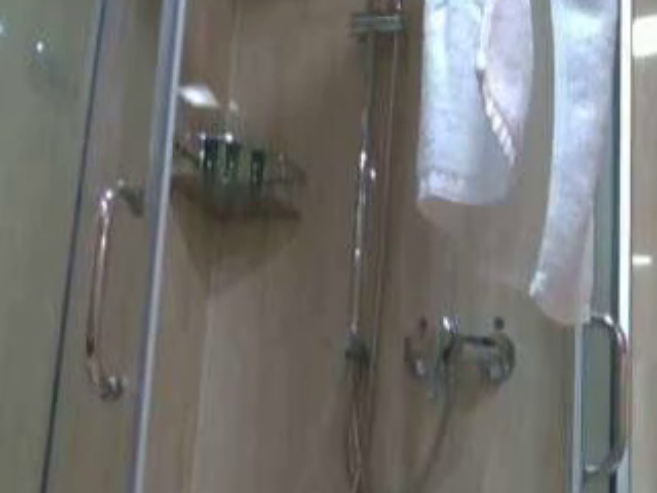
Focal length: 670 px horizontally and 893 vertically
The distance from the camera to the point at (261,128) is 152 cm.
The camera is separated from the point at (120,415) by 56 cm.
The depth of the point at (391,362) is 128 cm.
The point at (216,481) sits 136 cm from the camera.
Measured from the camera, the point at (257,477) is 133 cm away.
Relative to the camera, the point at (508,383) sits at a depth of 120 cm.
